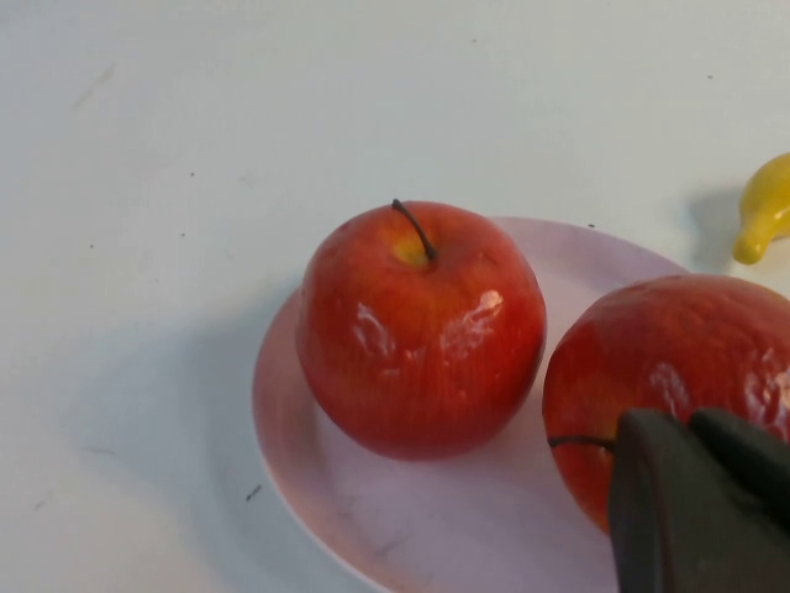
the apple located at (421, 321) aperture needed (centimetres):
7.6
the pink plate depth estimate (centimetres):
23.4
